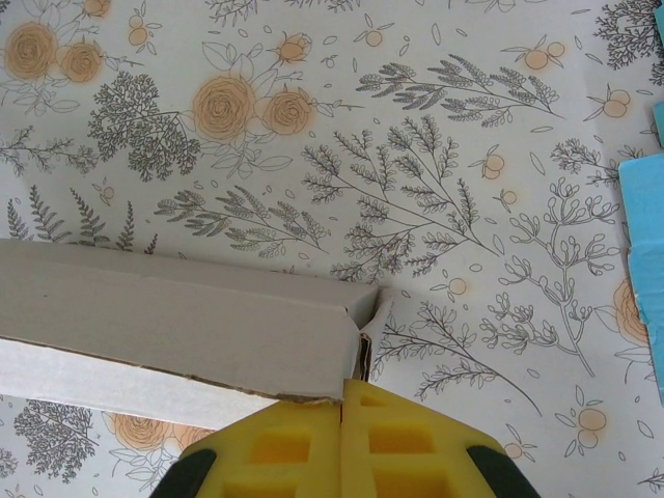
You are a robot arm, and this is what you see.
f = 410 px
Find which of point (433,155) and point (7,146) lies farther from the camera.
point (7,146)
If you stretched a string from point (433,155) straight to point (618,198), how long would it be? Report lengths in meters.
0.098 metres
In this picture, how far from the camera is point (167,378)? Report lengths in meters.
0.095 metres
